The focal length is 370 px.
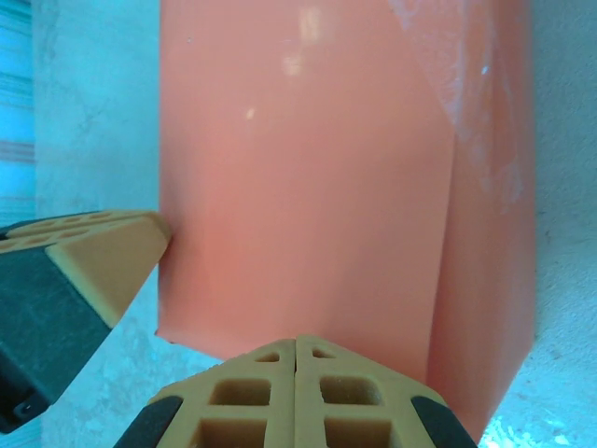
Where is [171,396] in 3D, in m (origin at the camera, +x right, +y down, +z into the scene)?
(-0.022, 0.031, 0.064)

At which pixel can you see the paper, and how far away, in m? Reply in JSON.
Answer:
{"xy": [298, 169], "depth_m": 0.121}

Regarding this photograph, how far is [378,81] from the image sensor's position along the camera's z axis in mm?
103

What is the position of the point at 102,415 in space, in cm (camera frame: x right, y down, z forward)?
(-21.2, 21.1, 39.7)

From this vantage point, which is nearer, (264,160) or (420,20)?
(420,20)

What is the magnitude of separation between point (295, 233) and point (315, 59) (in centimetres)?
5.6

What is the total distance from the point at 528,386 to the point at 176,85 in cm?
19.3

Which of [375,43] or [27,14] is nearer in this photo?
[375,43]

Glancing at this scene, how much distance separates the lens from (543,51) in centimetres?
13.6

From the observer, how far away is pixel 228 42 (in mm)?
145

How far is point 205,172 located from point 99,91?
1.050ft

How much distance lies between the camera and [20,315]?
0.392 ft

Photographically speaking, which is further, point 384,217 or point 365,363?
point 384,217

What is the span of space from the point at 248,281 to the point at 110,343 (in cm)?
32.0

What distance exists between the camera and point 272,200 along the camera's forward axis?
128 mm

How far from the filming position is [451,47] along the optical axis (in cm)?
9.0

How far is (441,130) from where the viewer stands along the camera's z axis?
0.092 m

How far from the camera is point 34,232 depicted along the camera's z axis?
0.152 meters
